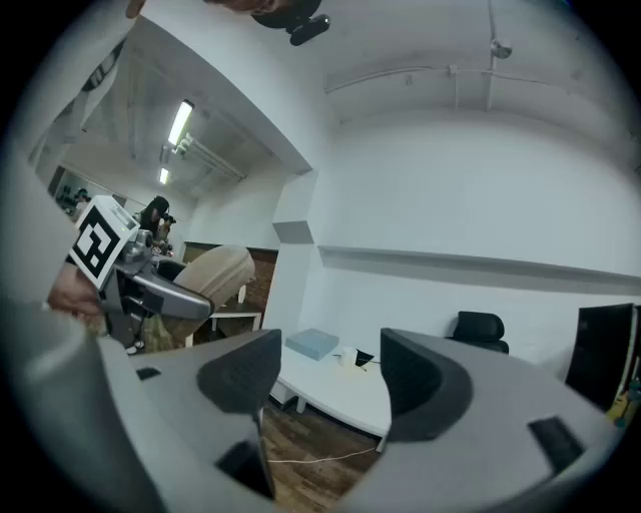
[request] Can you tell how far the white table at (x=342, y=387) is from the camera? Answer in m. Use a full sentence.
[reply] Relative to the camera, the white table at (x=342, y=387) sits at a depth of 0.528 meters.
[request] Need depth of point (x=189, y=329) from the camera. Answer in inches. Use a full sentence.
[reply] Point (x=189, y=329) lies at roughly 5.2 inches from the camera.
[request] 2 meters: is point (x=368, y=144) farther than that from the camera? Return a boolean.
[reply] false
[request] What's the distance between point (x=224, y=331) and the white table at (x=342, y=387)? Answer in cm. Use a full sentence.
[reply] From point (x=224, y=331) to the white table at (x=342, y=387) it is 197.7 centimeters.
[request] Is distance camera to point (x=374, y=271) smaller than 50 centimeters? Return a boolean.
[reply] false
